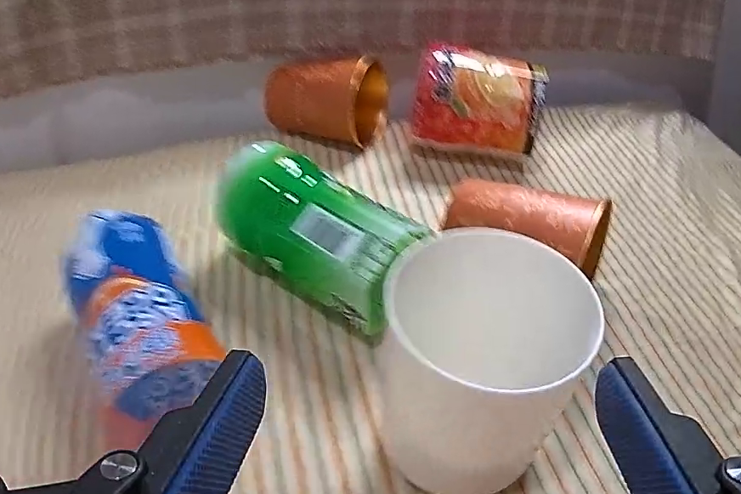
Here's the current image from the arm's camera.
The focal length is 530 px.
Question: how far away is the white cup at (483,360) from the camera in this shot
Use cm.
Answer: 20.7 cm or so.

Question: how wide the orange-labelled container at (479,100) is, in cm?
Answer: 9.1 cm

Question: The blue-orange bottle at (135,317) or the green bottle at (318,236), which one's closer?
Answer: Should be the blue-orange bottle.

